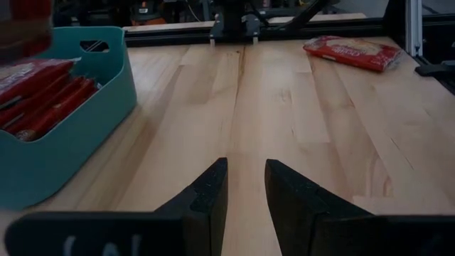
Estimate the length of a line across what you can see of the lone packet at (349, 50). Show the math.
True span ≈ 16.9 cm
Opposite edges: (306, 42), (393, 60)
Span in the image = sqrt((393 - 306)^2 + (60 - 42)^2) = 89 px
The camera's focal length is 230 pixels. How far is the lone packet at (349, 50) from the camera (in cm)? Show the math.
Distance from the camera = focal length * true span / span in the image = 230 * 16.9 / 89 = 43.7 cm
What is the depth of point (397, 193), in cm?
23.5
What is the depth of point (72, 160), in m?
0.277
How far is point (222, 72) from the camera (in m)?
0.460
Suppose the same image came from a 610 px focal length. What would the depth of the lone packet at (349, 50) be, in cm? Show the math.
Distance from the camera = focal length * true span / span in the image = 610 * 16.9 / 89 = 115.8 cm
